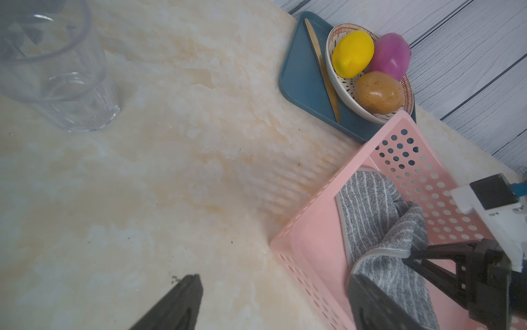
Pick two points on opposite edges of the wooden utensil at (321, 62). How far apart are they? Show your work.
Actual size ≈ 20.4 cm
Edge pixels: (307, 18), (340, 120)
Apparent size = √((340 − 307)² + (120 − 18)²) = 107 px
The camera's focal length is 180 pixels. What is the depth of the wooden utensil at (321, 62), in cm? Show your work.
Distance from the camera = focal length × actual size / apparent size = 180 × 20.4 / 107 = 34.3 cm
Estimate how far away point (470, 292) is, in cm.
19.3
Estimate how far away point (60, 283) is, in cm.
14.5
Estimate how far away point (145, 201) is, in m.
0.182
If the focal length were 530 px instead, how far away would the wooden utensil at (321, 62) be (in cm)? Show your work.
Distance from the camera = focal length × actual size / apparent size = 530 × 20.4 / 107 = 101.0 cm
